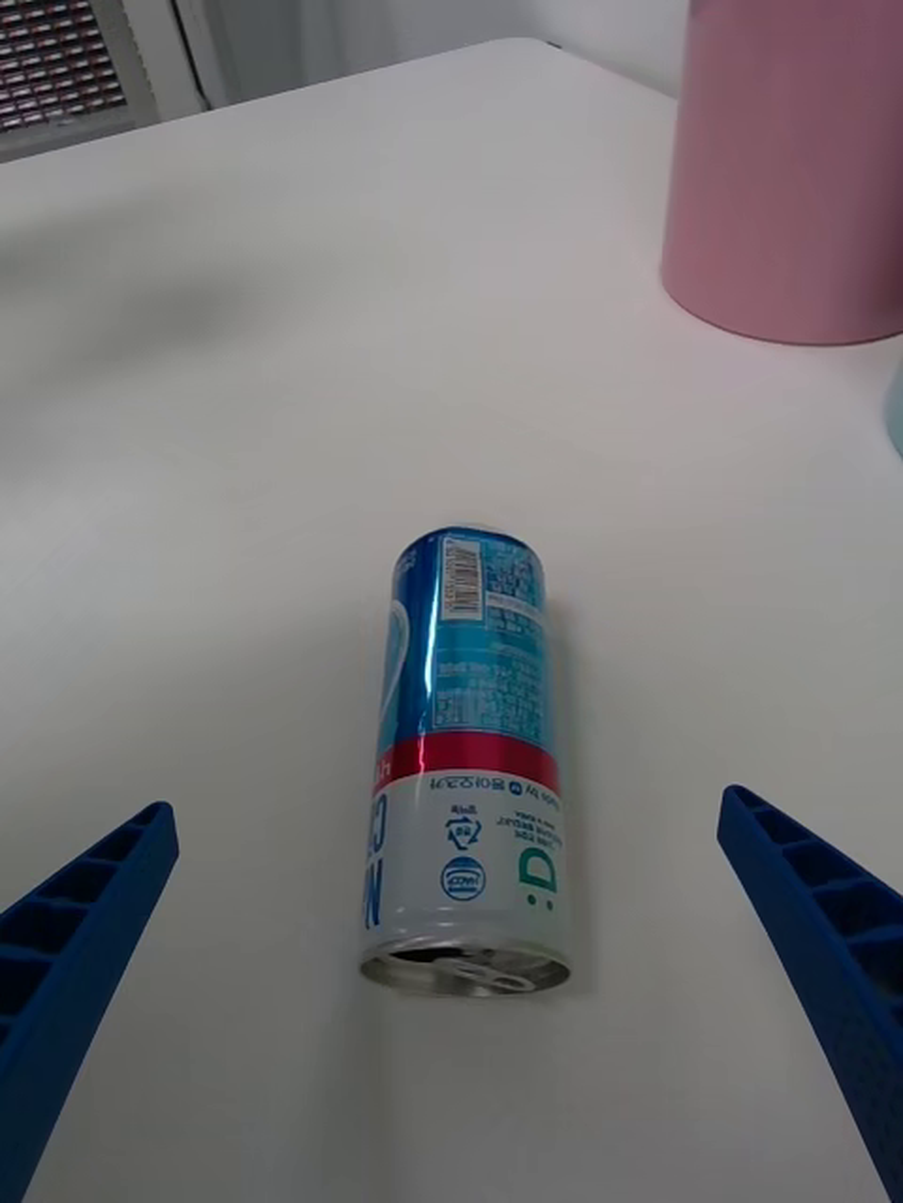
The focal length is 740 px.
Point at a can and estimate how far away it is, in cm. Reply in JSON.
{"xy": [465, 841], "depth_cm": 17.5}
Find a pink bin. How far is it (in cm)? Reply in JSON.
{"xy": [789, 173], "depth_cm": 32.0}
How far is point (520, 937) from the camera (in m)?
0.166
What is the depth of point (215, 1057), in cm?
19.5
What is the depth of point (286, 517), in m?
0.326
